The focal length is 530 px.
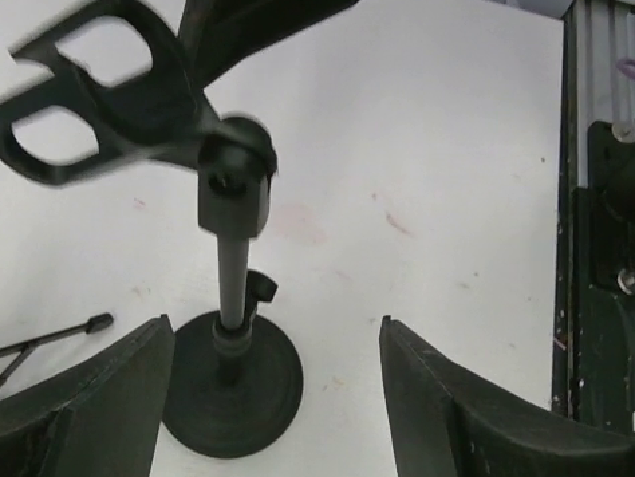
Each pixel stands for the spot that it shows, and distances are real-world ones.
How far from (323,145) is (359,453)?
0.29 m

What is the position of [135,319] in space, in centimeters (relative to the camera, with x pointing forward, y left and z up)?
(41.9, 14.8, -6.6)

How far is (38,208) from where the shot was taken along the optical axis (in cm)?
45.1

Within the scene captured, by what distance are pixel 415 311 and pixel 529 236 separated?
14.6cm

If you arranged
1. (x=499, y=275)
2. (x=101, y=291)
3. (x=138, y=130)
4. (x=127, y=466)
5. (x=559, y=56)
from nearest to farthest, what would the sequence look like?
(x=127, y=466)
(x=138, y=130)
(x=101, y=291)
(x=499, y=275)
(x=559, y=56)

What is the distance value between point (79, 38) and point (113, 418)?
1.802 ft

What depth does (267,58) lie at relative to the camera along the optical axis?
0.57 metres

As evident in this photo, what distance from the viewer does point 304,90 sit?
55.5 cm

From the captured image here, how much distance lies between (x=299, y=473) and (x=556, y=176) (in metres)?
0.39

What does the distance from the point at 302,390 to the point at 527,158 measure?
34.1 cm

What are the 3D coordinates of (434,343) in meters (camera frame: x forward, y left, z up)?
(0.448, -0.100, -0.090)

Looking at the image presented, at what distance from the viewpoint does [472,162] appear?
544mm

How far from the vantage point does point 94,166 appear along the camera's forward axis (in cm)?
14.2

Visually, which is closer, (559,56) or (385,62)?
(385,62)

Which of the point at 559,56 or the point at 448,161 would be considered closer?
the point at 448,161

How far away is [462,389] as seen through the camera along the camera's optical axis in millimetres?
94

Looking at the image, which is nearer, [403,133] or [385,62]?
[403,133]

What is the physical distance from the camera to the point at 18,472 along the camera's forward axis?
6.4cm

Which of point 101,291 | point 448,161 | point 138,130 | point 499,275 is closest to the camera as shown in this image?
point 138,130

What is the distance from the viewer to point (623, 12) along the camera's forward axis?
683 millimetres

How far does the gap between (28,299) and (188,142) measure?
0.35m

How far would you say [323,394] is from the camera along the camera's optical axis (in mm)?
413

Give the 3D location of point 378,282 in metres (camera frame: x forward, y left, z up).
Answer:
(0.466, -0.054, -0.039)
